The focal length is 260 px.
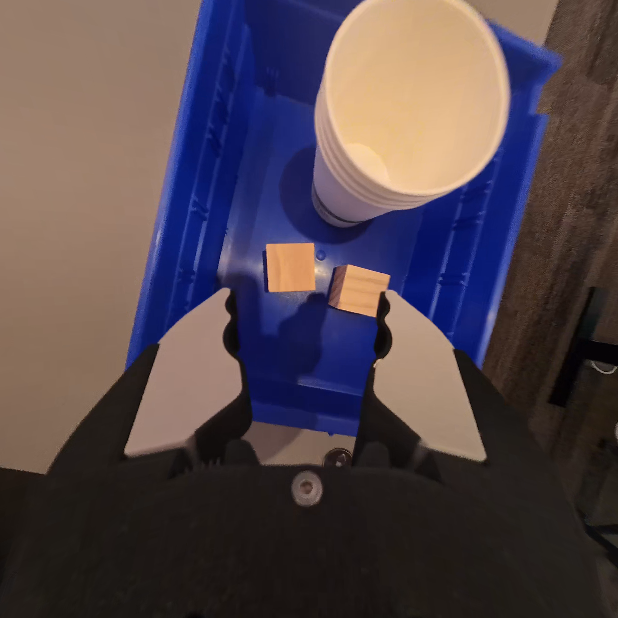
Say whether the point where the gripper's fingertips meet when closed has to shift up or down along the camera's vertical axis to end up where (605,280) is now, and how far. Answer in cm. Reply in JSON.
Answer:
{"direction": "up", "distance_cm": 12.0}

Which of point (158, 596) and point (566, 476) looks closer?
point (158, 596)

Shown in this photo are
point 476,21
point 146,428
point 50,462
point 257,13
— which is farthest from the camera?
point 50,462

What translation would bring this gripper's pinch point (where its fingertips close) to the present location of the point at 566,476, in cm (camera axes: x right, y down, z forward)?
(124.9, 82.2, 111.6)

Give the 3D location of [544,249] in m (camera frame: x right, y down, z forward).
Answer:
(1.028, -0.259, 1.132)

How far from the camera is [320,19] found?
0.555 feet

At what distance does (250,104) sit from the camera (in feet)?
0.732

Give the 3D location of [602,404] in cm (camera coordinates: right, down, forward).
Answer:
(141.6, 46.1, 125.2)

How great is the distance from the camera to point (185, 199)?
0.155 metres

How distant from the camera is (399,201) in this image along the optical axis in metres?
0.133

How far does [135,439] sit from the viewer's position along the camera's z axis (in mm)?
60

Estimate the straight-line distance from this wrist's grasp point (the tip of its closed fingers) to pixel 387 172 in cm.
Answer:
13.7

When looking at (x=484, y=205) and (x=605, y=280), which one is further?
(x=605, y=280)

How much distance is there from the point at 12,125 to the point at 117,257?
4.95 inches

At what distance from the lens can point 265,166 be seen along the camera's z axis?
238mm

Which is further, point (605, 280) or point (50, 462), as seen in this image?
point (605, 280)

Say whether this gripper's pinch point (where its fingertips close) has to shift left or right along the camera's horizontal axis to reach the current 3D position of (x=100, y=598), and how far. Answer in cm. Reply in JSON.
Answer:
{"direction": "left", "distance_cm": 3.0}

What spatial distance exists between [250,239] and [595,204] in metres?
1.649

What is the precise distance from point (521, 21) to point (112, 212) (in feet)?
1.443

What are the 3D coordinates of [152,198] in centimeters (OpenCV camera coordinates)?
(-13.8, -9.8, 22.9)

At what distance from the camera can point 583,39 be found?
3.501 ft

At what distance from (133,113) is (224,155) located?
0.343ft

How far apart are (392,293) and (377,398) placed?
0.207 feet

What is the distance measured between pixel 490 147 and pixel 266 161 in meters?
0.179

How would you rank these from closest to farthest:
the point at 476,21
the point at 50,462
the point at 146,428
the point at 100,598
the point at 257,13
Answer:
1. the point at 100,598
2. the point at 146,428
3. the point at 476,21
4. the point at 257,13
5. the point at 50,462

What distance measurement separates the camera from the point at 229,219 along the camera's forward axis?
0.237 m

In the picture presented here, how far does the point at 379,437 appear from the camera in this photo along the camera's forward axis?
0.072 metres
